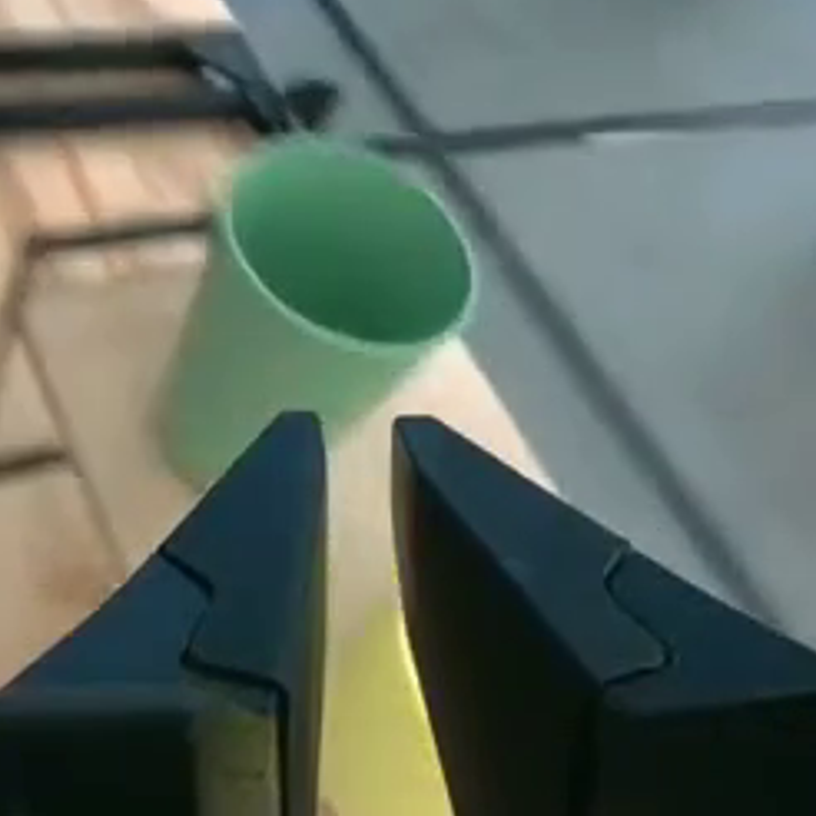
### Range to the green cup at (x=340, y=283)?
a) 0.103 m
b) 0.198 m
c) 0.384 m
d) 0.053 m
c)

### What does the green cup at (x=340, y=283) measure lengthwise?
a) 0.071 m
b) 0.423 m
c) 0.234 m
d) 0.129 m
d)

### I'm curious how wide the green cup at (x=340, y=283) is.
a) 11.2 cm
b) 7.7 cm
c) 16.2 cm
b)

